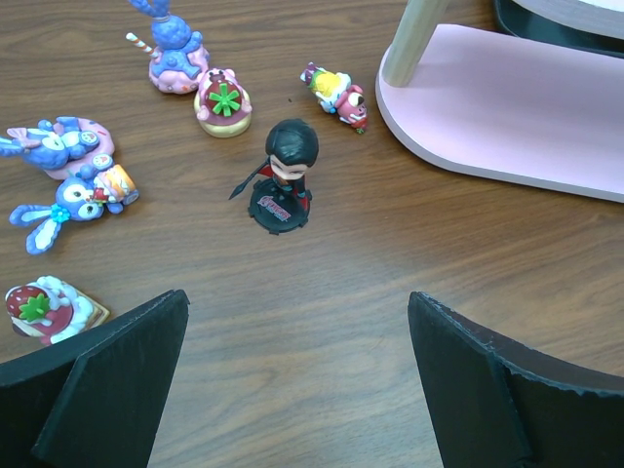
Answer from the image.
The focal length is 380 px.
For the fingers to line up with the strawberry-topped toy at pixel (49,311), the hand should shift 16.7 cm to the left.
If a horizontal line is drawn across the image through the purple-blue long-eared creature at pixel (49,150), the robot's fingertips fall below it.
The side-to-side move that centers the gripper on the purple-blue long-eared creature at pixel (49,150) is 20.0 cm to the left.
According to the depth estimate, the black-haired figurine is 34.6 cm from the camera.
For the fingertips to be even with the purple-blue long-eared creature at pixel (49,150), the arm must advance 16.6 cm.
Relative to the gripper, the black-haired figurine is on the left.
